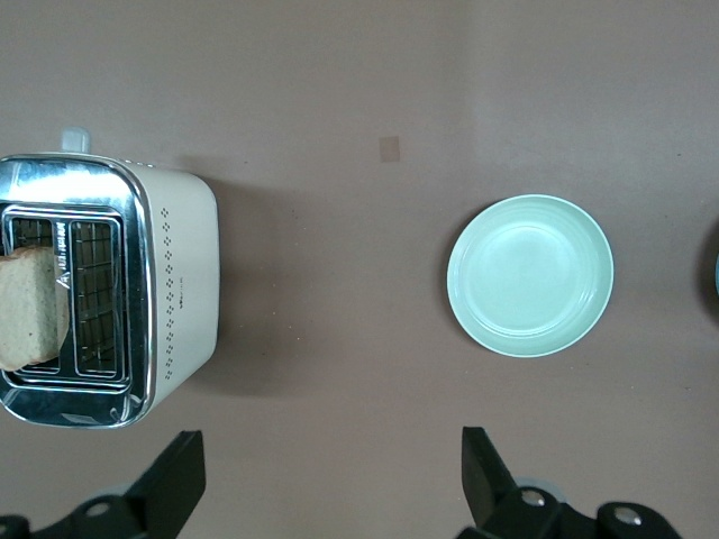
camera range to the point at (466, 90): 51 centimetres
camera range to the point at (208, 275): 49 centimetres
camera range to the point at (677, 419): 56 centimetres
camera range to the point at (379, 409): 58 centimetres
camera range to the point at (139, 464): 60 centimetres
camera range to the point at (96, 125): 53 centimetres
